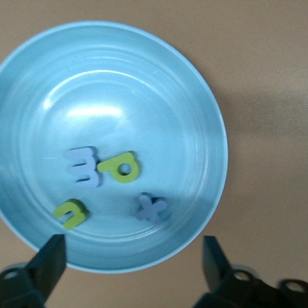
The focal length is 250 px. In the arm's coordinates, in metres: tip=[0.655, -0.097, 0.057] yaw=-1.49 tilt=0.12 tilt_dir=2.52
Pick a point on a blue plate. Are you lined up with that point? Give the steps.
Blue plate: pixel (102, 64)
Where the gripper would land: (142, 217)
Offset right in the image ≈ -0.027 m
Offset up in the image ≈ 0.128 m
Image right, in the arm's axes = (cos(yaw), sin(yaw)) = (cos(-1.49), sin(-1.49)) = (0.081, -0.997)
Image up, in the arm's axes = (-sin(yaw), cos(yaw)) = (0.997, 0.081)
Move = offset right * image right + offset up * image up = -0.027 * (0.081, -0.997) + 0.128 * (0.997, 0.081) = (0.125, 0.037) m
Target = tip + move = (0.655, -0.097) + (0.125, 0.037) = (0.780, -0.060) m
Length of the move = sqrt(0.125^2 + 0.037^2) = 0.130 m
Lined up (within 0.02 m)? 0.130 >= 0.02, so no
